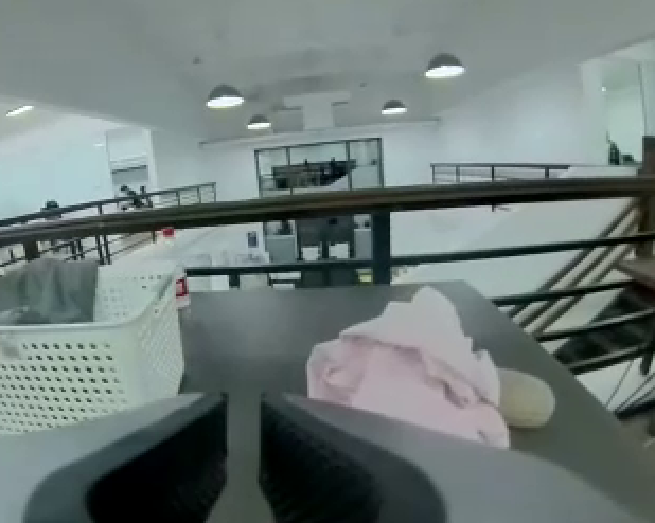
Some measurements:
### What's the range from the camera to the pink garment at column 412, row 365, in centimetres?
About 33.8cm.

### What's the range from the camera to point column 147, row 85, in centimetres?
About 389.6cm.

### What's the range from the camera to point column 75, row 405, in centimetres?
About 29.8cm.

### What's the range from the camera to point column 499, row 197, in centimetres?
About 100.7cm.

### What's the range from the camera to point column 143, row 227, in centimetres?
About 98.0cm.

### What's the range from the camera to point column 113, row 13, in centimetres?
About 270.3cm.

